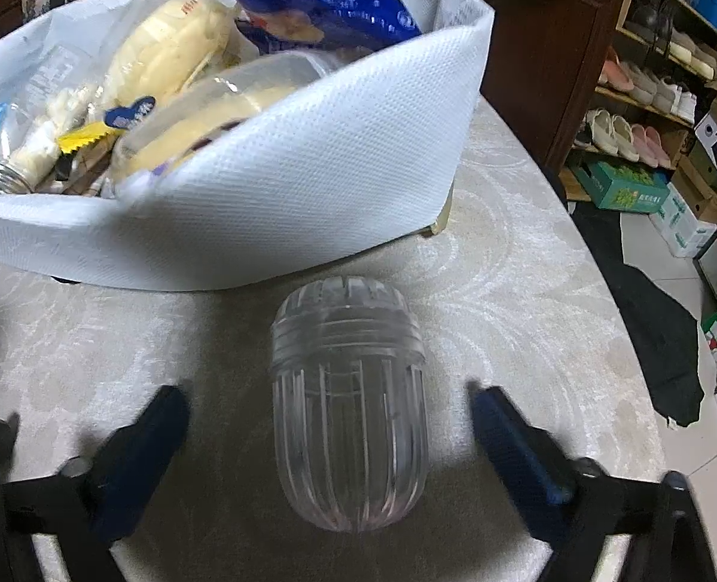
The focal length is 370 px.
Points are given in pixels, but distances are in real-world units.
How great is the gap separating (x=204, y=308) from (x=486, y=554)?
13.2 centimetres

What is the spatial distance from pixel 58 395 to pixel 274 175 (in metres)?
0.12

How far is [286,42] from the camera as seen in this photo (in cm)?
10.4

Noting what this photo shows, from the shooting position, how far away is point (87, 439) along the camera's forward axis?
0.316 feet

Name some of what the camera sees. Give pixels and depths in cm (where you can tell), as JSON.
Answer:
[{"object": "pale tablecloth", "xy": [509, 254], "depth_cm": 15.6}, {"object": "metal-lidded jar", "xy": [2, 177]}]

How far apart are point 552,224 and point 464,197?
5.0cm

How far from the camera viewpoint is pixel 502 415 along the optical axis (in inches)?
3.66

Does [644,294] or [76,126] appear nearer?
[76,126]

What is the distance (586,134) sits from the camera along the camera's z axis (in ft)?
2.70

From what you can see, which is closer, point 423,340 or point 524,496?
point 524,496

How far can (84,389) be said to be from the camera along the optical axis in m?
0.11

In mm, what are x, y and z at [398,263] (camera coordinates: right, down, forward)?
(16, -11, 149)

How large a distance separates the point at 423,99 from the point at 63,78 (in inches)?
5.77

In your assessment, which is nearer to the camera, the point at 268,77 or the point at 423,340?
the point at 268,77

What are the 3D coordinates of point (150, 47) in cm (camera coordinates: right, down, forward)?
(-7.9, -9.5, 10.3)

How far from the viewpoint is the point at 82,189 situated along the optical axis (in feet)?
0.41

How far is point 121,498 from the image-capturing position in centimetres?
5.9

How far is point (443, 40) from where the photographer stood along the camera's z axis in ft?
0.25
